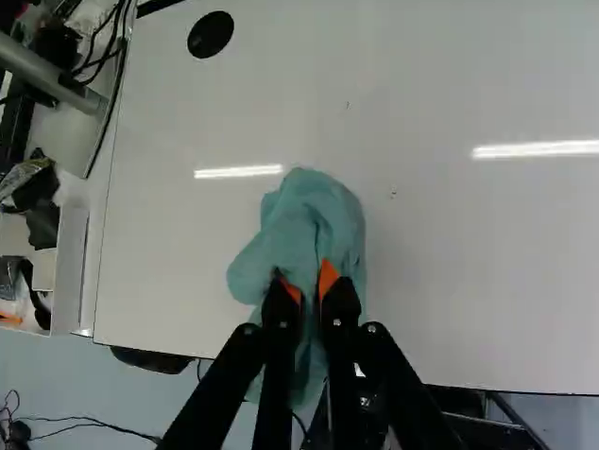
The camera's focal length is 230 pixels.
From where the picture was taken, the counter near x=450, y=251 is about 9.2 inches away.
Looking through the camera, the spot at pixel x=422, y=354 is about 8.9 inches away.
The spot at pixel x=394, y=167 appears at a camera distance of 10.5 inches.
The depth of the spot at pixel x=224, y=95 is 14.1 inches.
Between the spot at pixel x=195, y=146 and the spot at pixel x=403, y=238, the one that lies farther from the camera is the spot at pixel x=195, y=146.
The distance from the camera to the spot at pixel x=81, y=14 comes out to 22.5 inches.
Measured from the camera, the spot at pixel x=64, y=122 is 21.3 inches away.
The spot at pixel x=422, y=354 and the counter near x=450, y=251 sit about 4.4 inches from each other.
